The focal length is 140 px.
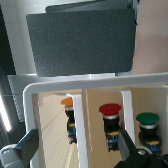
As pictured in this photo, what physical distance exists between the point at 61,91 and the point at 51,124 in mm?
104

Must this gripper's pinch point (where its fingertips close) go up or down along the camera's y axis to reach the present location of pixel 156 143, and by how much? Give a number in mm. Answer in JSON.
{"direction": "down", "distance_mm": 37}

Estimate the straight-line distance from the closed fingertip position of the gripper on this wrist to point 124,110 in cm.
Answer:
7.0

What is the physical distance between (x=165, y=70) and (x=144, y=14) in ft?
0.768

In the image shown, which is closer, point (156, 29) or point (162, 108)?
point (162, 108)

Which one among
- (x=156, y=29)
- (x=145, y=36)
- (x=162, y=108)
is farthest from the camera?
(x=145, y=36)

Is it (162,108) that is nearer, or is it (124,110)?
(124,110)

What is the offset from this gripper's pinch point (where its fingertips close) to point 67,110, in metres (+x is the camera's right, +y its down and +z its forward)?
(-0.022, -0.018, 0.072)

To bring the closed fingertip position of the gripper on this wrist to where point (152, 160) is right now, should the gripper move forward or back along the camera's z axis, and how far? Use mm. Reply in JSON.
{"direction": "back", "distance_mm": 65}

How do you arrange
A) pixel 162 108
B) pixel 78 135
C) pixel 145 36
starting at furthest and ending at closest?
pixel 145 36 → pixel 162 108 → pixel 78 135

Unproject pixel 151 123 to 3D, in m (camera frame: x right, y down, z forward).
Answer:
(0.115, 0.068, 0.227)

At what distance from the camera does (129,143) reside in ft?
0.387

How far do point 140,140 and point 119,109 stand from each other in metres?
0.082

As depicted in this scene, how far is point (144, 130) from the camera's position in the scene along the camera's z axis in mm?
237

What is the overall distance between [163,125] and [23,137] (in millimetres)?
208

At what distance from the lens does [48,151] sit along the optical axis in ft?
0.776

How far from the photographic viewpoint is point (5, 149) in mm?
105

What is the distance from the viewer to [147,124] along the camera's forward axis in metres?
0.230

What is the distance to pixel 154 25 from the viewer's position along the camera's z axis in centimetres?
40.4

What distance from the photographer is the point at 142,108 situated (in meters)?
0.260

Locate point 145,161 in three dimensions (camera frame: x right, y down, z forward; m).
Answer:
(0.043, 0.054, 0.092)

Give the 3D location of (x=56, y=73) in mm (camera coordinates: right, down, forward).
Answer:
(-545, -221, 2749)

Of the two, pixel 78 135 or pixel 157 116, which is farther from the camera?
pixel 157 116

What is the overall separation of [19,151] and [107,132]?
14.9cm

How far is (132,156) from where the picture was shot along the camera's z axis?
99 millimetres

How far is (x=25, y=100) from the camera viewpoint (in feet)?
0.584

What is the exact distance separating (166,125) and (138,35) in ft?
1.369
